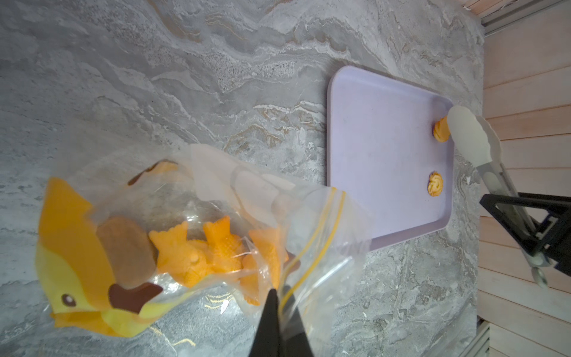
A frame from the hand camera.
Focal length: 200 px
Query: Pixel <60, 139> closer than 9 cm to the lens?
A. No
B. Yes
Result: A.
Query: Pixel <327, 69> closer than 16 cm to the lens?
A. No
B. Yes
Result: A.
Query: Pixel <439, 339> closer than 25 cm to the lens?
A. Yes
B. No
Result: B.
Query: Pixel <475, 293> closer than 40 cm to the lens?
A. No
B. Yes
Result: A.
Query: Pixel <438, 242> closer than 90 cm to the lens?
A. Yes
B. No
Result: A.
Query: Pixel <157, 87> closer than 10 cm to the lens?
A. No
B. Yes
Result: A.
